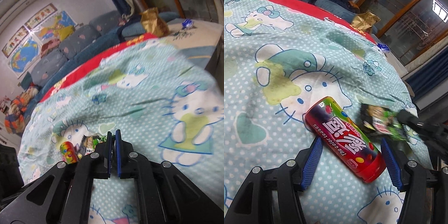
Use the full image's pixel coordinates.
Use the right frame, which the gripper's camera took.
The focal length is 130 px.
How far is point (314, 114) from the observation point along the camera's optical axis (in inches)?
4.26

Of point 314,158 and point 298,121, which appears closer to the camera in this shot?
point 314,158

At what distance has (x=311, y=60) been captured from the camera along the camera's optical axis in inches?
4.99

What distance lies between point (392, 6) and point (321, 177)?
265.6 cm

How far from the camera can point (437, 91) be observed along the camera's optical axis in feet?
5.036

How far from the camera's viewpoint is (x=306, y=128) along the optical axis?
0.117 meters

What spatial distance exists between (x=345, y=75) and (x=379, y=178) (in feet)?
0.454

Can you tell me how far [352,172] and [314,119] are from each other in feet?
0.214

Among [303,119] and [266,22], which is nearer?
[303,119]

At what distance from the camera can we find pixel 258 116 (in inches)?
3.68

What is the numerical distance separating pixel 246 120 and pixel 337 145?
8.1 centimetres

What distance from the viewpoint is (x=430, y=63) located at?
54.08 inches

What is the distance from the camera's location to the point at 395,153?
0.085 metres

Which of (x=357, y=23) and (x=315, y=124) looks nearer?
(x=315, y=124)

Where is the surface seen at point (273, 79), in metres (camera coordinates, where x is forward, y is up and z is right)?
(0.110, 0.031, -0.063)

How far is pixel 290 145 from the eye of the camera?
3.97 inches

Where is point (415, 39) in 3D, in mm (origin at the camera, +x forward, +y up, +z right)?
(1610, 1296, 1375)
